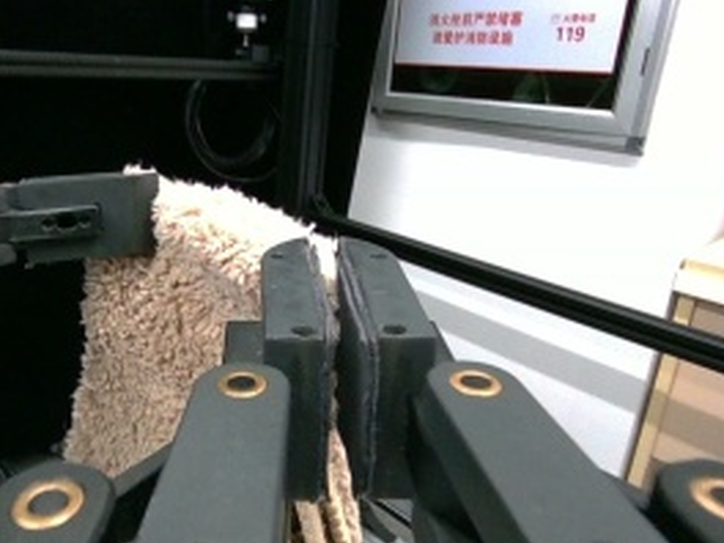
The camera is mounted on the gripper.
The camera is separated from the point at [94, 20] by 1022 mm.
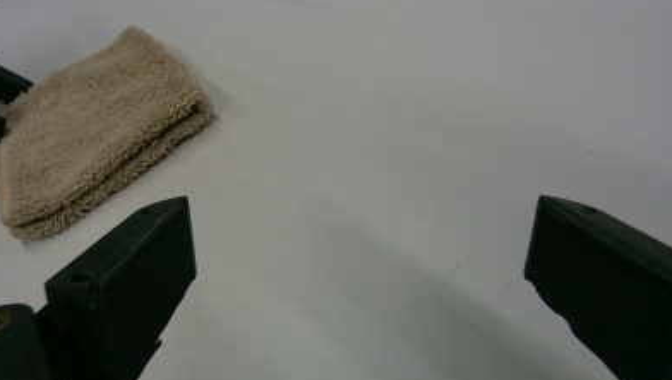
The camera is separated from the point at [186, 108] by 207 mm.
